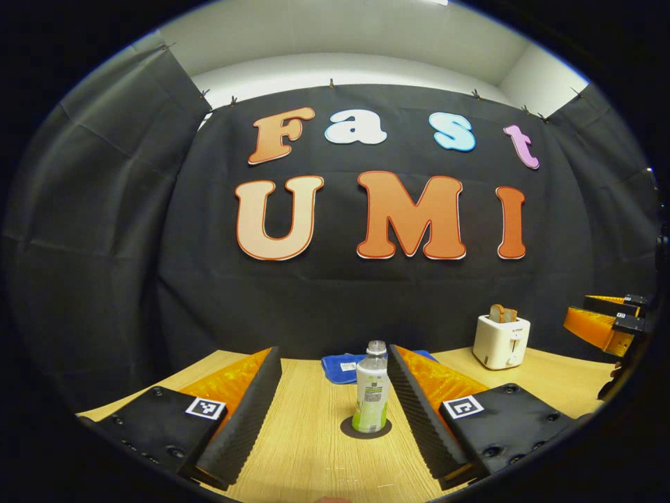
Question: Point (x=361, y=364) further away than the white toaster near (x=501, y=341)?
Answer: No

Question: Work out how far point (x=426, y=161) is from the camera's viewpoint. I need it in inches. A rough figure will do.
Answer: 27 inches

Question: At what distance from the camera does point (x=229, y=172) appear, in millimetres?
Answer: 761 millimetres

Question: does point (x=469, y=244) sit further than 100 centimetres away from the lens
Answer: No

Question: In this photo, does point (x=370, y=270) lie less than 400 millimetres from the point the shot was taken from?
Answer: No

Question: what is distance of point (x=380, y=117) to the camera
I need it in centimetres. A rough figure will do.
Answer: 77 centimetres

